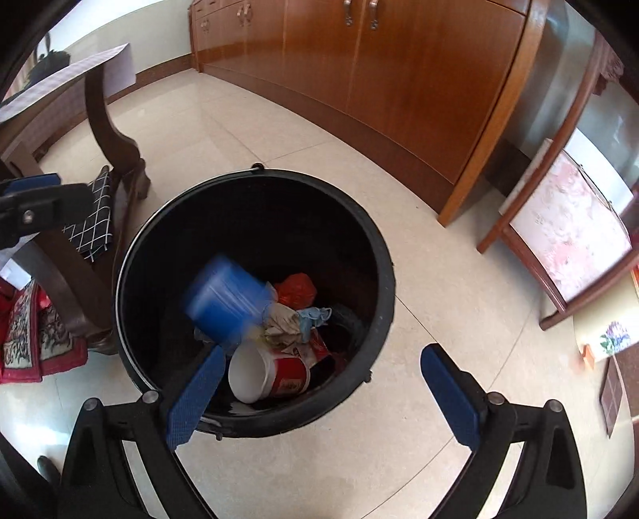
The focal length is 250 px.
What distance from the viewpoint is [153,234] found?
19.8 cm

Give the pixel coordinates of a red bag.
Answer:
(297, 290)

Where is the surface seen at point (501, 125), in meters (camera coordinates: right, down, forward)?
(0.332, -0.278, 0.297)

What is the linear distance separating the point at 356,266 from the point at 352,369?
11.6 centimetres

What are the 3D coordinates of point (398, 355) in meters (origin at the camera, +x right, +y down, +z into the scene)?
(0.131, 0.138, 0.392)

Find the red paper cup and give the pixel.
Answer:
(271, 373)

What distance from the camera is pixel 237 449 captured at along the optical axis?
0.294m

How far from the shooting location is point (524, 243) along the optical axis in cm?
42.5

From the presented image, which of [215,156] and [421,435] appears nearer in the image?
[421,435]

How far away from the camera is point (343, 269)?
0.874 feet

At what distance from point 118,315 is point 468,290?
1.904 feet

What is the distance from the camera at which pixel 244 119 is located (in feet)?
2.567

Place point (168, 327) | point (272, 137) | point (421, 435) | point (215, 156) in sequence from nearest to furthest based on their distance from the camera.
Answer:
point (168, 327), point (421, 435), point (215, 156), point (272, 137)

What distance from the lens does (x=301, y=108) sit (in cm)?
75.9

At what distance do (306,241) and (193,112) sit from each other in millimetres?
1098

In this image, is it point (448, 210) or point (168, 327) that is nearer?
point (168, 327)

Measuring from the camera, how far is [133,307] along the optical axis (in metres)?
0.170

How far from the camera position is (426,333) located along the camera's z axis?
415 millimetres

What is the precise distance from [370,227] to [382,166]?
525mm
